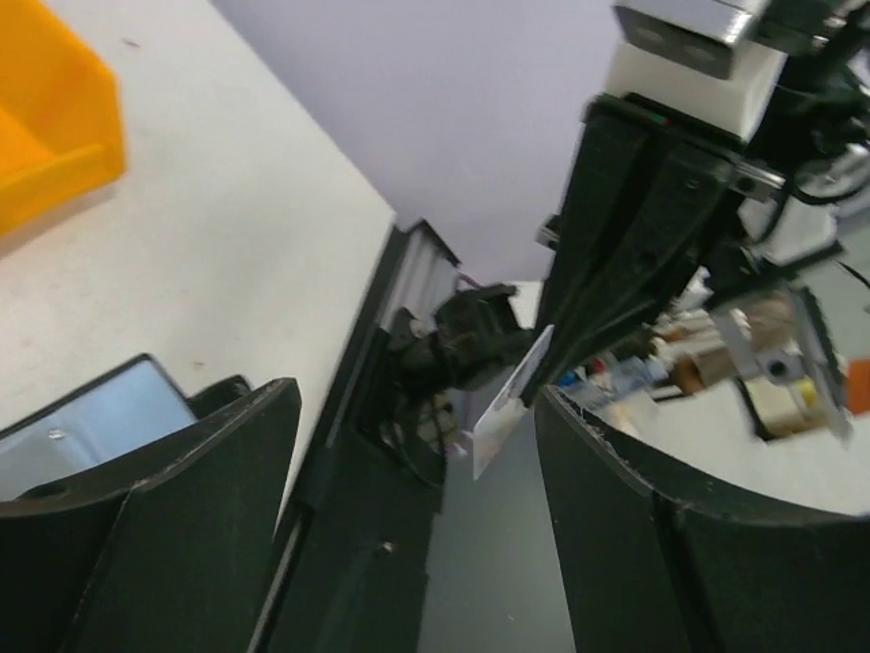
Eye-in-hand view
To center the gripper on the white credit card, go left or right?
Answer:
right
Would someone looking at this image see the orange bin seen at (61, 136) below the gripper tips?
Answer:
no
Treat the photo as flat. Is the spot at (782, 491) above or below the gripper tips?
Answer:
below
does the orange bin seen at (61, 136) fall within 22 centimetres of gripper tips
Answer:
no
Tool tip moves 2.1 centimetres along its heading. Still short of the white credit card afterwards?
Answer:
yes
